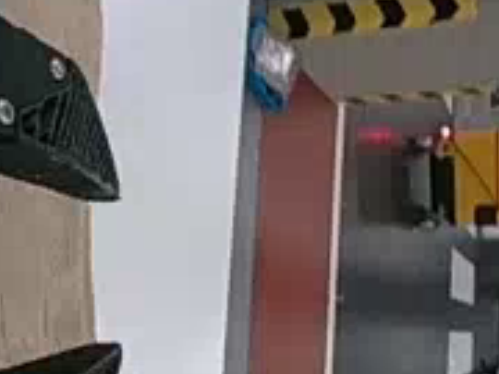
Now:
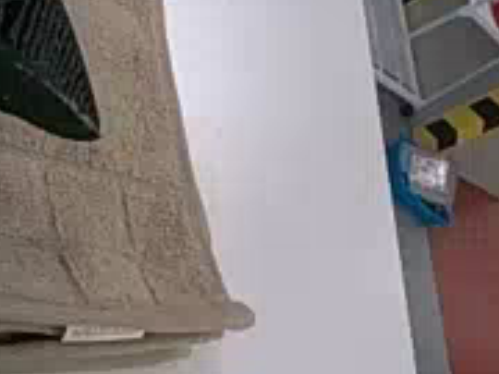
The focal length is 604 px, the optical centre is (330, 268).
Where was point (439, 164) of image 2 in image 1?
[285, 52]
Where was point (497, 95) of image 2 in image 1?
[353, 4]
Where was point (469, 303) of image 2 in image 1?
[284, 189]
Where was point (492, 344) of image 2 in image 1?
[294, 230]
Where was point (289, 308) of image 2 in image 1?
[166, 124]
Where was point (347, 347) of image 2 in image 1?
[196, 161]
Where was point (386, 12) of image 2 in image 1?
out of view
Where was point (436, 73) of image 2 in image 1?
out of view
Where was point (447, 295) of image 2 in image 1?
[266, 176]
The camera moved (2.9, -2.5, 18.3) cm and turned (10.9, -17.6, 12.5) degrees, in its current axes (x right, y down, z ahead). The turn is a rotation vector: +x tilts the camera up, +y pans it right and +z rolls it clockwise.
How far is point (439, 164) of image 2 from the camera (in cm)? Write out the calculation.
In image 1: (285, 52)
Lens distortion: small
Corrected for the turn = (285, 52) rotated by (-10.9, 17.6, -12.5) degrees = (437, 167)
Shift in y = 167 - 164 = 3 px, too small to triangulate
Depth: about 211.3 cm
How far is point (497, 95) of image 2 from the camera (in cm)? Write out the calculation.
In image 1: (353, 4)
Lens distortion: small
Corrected for the turn = (353, 4) rotated by (-10.9, 17.6, -12.5) degrees = (492, 104)
Shift in y = 104 - 95 = 9 px, too small to triangulate
Depth: about 209.5 cm
